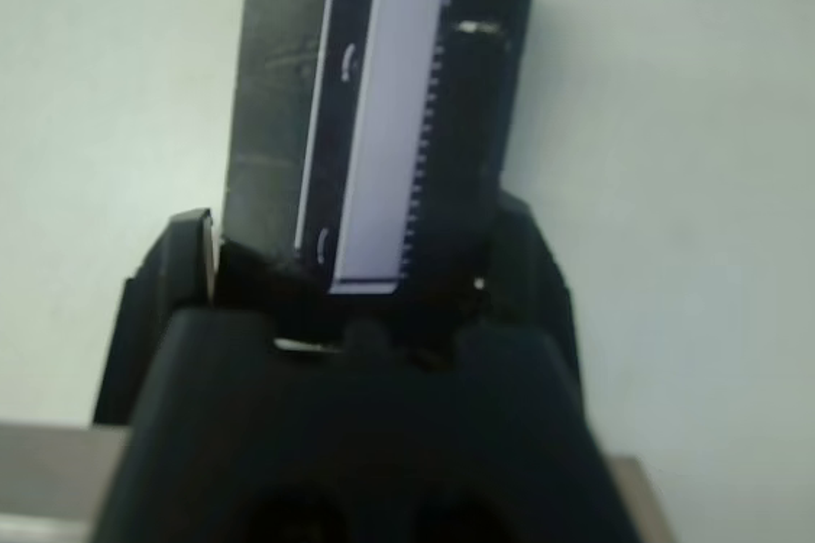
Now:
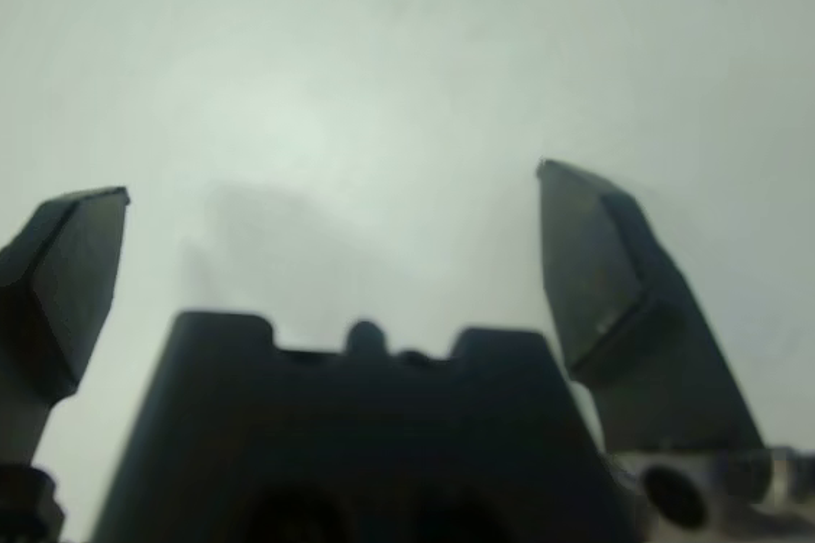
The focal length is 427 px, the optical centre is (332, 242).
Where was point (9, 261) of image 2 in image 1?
on the gripper
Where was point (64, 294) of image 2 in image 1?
on the gripper
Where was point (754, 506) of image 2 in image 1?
on the gripper
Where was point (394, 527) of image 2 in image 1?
on the gripper
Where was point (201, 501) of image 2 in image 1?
on the gripper
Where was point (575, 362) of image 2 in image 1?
on the gripper
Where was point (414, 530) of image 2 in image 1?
on the gripper
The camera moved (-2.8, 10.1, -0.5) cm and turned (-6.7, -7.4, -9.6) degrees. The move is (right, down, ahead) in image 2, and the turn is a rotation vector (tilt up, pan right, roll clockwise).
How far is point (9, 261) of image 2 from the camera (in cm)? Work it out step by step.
Same point in image 1: it moves with the camera, so can't triangulate
Depth by eye ≈ 7.3 cm
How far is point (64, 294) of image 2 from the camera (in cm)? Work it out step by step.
Same point in image 1: it moves with the camera, so can't triangulate
Depth by eye ≈ 8.0 cm
